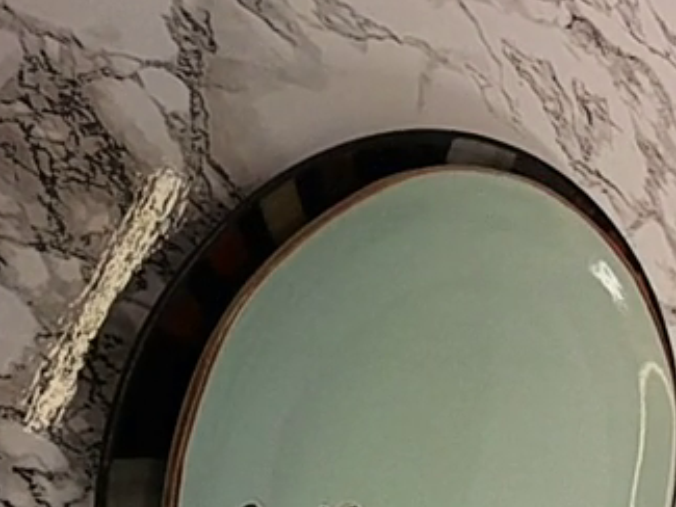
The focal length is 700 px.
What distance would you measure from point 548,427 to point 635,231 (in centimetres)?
11.1

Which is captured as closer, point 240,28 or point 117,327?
point 117,327

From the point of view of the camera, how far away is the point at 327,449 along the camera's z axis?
0.192 meters

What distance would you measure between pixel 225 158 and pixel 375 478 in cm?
10.3

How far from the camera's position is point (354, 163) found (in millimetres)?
190

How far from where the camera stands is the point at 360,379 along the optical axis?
198 mm

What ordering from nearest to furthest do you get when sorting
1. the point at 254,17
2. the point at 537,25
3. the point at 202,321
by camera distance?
the point at 202,321 → the point at 254,17 → the point at 537,25

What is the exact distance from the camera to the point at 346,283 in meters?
0.191

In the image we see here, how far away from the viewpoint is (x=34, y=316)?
0.170m

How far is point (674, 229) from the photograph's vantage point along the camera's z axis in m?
0.309

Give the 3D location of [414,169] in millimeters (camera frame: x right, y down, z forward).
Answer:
(22, -24, 196)

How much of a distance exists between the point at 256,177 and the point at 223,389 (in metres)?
0.068

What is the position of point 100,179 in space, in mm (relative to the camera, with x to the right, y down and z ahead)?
(-64, -19, 182)

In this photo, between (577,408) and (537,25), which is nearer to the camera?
(577,408)

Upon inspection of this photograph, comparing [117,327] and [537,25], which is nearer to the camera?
[117,327]

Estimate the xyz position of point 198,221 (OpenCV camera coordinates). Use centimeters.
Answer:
(-3.9, -0.9, 19.5)

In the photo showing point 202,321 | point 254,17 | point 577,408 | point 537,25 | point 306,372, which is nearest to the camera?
point 202,321

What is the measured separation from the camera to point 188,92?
7.73 inches

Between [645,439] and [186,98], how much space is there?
20.3cm

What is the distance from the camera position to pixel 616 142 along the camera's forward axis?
0.957ft

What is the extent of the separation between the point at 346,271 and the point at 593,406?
11.3cm

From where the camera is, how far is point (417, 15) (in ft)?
0.792

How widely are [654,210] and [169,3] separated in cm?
23.0
